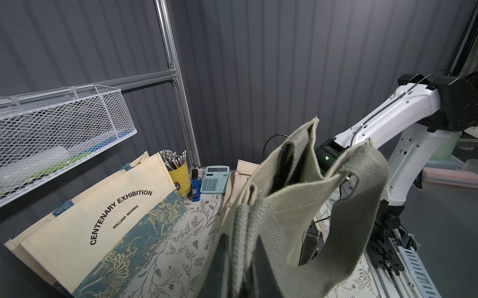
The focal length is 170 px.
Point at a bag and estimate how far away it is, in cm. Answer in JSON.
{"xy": [87, 247], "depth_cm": 40.3}
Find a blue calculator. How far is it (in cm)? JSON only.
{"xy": [216, 175], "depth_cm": 79.5}
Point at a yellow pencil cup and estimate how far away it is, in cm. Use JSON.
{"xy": [180, 175], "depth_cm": 64.7}
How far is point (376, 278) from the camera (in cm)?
42.6
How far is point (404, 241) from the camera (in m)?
0.48
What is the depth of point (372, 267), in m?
0.45
